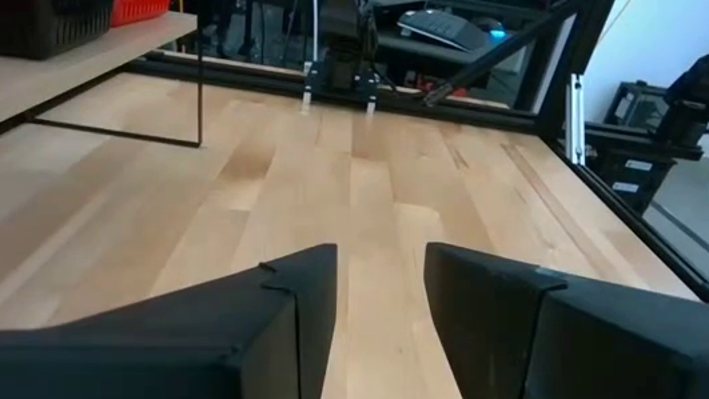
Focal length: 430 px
1. Which one is farther, camera-wise: the spot at (351, 382) or the desk @ (349, 202)? Tell me briefly.
The more distant is the desk @ (349, 202).
2. How far is the spot at (130, 30) away from the desk @ (349, 202) in millimeters? Tell me briefly.
roughly 249 millimeters
3. Check whether the distance from the camera to the spot at (166, 150) is below 200 millimeters. (Y/N)
N.
4. Estimate the distance between the camera and the spot at (426, 148). Use millimeters. Tell me briefly.
The camera is 617 millimeters from the spot at (426, 148).
5. Estimate depth: the spot at (130, 30). Use millimeters. Tell me briefly.
Looks like 340 millimeters.
6. Please tell me the depth of the spot at (232, 182) as seen from the camera. Use millimeters. Tell me briefly.
Somewhere near 440 millimeters.
7. Estimate the true distance between the spot at (115, 26) and the spot at (166, 150). Use millimeters. Tell me briefly.
About 159 millimeters.
